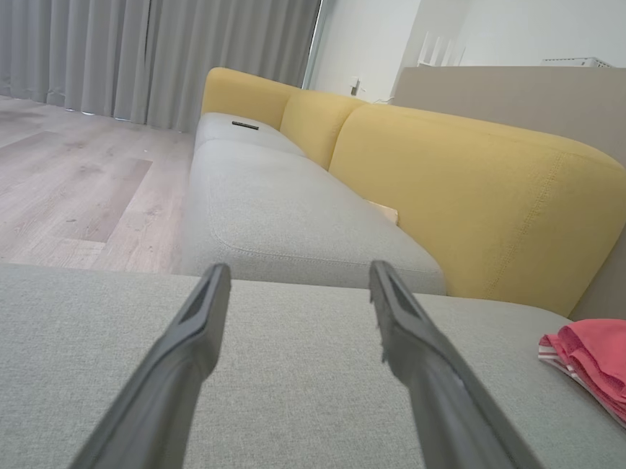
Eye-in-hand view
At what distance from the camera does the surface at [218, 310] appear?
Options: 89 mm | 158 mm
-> 89 mm
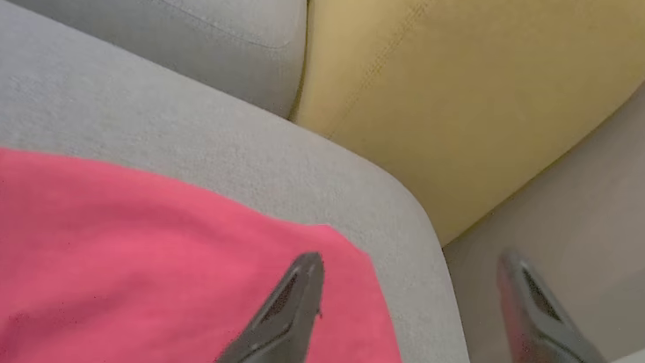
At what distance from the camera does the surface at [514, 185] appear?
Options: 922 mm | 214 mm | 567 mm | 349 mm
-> 567 mm
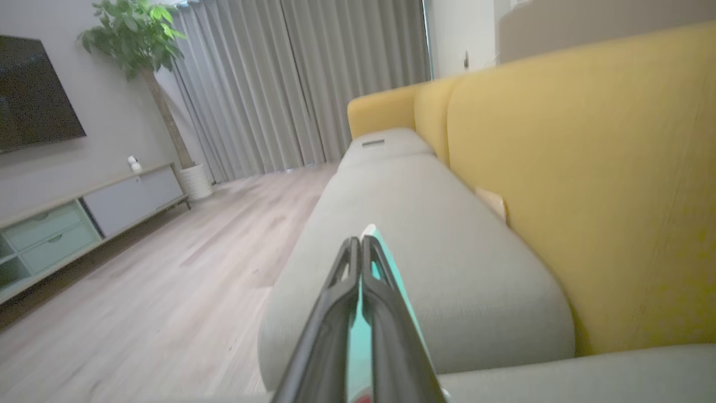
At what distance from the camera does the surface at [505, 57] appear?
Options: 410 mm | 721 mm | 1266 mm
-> 1266 mm
